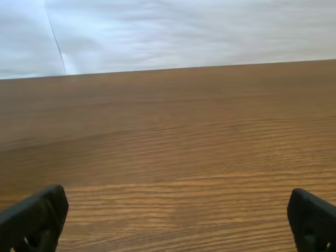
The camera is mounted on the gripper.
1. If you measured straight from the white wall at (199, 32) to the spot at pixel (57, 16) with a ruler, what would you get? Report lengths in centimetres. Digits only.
33.5
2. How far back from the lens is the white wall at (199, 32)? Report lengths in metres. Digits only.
0.576
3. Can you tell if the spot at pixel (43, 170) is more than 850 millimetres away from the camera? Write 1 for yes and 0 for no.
0
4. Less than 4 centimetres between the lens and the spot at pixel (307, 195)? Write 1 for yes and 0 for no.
0
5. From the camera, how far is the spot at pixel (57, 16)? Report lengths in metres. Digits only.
0.537
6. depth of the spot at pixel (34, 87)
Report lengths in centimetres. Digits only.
56.8
